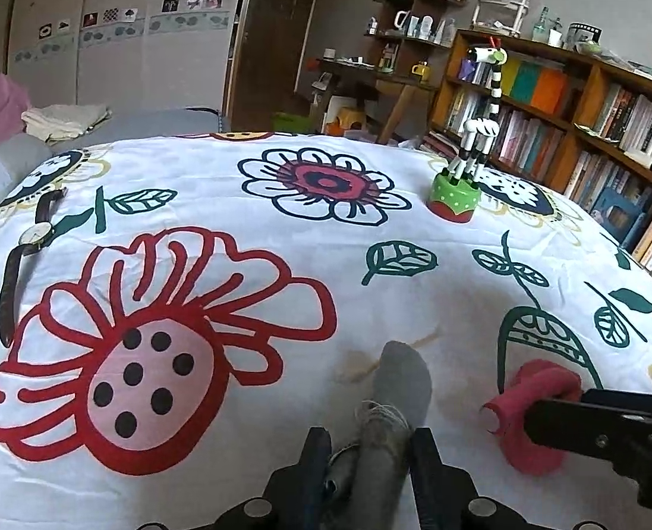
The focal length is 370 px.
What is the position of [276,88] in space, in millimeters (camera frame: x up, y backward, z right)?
(2199, -4143, -651)

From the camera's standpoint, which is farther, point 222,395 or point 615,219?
point 615,219

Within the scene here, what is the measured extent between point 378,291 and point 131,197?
0.215 metres

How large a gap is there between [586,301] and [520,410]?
0.640 ft

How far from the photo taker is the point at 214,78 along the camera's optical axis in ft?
9.613

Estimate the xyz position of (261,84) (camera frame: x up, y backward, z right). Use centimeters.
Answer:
(215.7, -394.1, -80.5)

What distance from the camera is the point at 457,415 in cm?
15.1

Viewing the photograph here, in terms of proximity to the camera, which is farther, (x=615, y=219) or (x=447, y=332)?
(x=615, y=219)

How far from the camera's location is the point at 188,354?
15.7cm

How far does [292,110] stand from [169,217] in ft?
12.034

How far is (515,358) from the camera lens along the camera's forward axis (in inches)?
7.35

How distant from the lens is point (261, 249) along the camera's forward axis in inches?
9.03

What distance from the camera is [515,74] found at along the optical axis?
1229 mm

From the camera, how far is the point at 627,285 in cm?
31.0

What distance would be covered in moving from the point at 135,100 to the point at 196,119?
1.597 metres

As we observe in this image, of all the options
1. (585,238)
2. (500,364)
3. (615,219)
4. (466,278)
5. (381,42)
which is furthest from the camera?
(381,42)

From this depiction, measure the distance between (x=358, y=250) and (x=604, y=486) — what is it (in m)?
0.210

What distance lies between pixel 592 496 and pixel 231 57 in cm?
357.9

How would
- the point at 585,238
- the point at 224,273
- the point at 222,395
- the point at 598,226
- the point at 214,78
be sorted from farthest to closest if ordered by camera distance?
the point at 214,78 → the point at 598,226 → the point at 585,238 → the point at 224,273 → the point at 222,395

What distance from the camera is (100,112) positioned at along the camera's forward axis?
1.796m

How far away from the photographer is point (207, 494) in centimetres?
10.9

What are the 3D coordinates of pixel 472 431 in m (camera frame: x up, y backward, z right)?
(-0.074, -0.145, 0.067)

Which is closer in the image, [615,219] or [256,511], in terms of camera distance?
[256,511]
